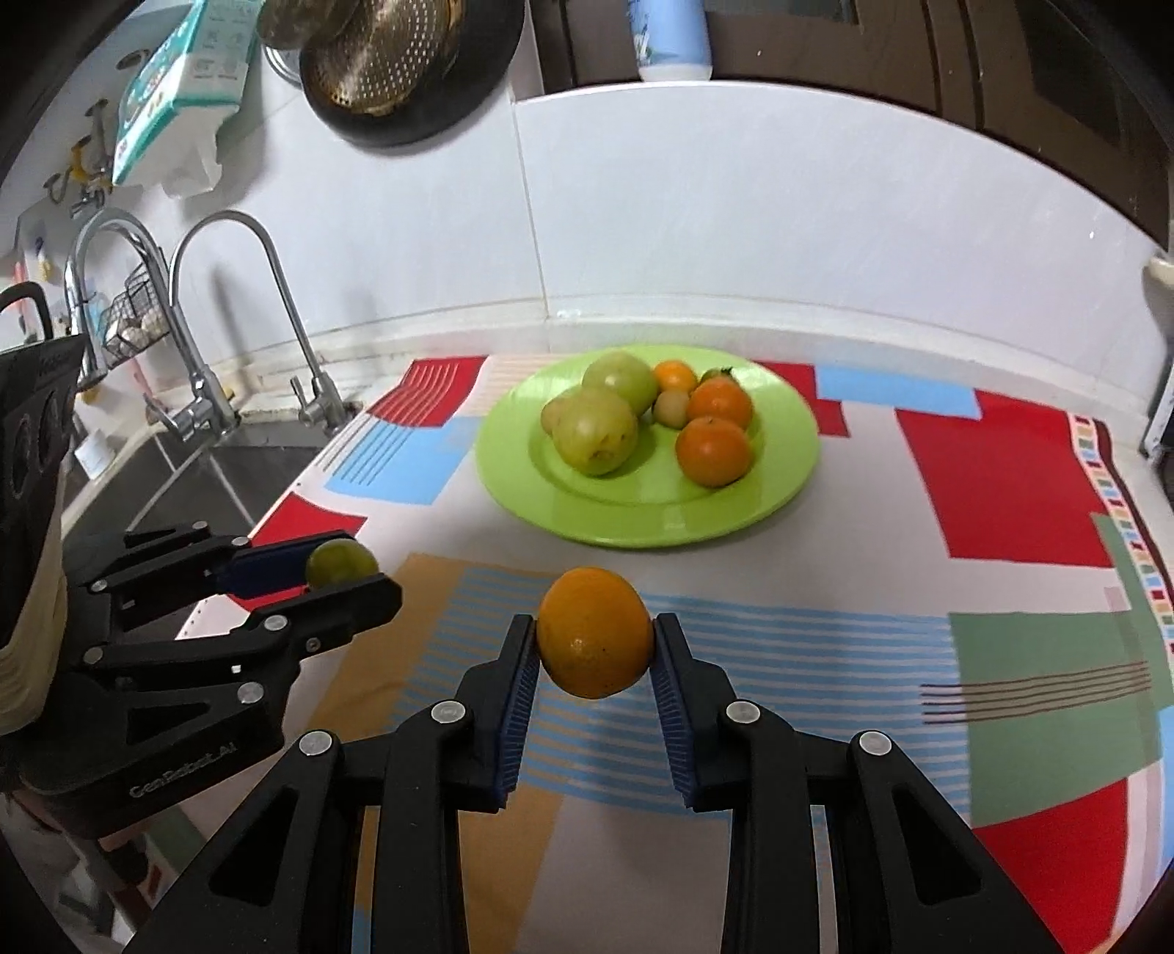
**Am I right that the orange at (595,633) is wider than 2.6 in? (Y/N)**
N.

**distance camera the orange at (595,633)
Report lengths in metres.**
0.100

